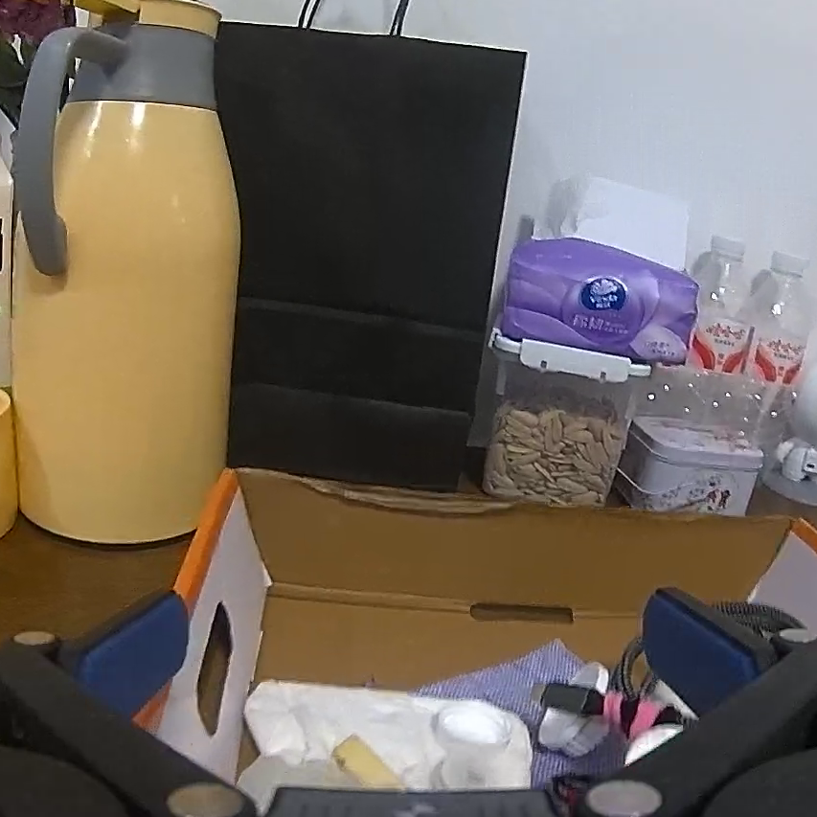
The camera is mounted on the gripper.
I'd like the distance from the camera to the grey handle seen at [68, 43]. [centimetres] Around 27.6 cm.
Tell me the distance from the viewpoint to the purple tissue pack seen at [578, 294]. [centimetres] Close to 48.2 cm.
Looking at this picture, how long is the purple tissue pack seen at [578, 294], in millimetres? I make the purple tissue pack seen at [578, 294] about 136 mm.
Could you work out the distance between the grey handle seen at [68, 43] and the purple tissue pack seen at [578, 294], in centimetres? My estimate is 35.7 cm.
